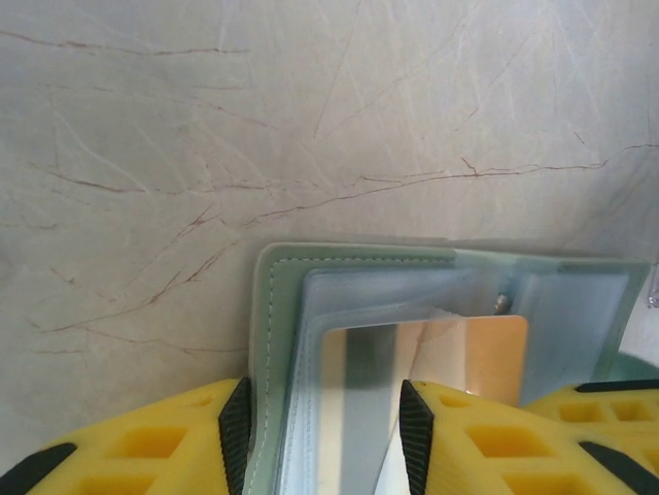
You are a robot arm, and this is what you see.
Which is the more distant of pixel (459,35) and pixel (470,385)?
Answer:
Pixel (470,385)
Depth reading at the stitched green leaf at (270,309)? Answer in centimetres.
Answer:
Around 9.4 centimetres
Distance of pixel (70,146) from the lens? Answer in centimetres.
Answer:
Around 6.9 centimetres
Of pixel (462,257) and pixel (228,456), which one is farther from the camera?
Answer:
Pixel (462,257)
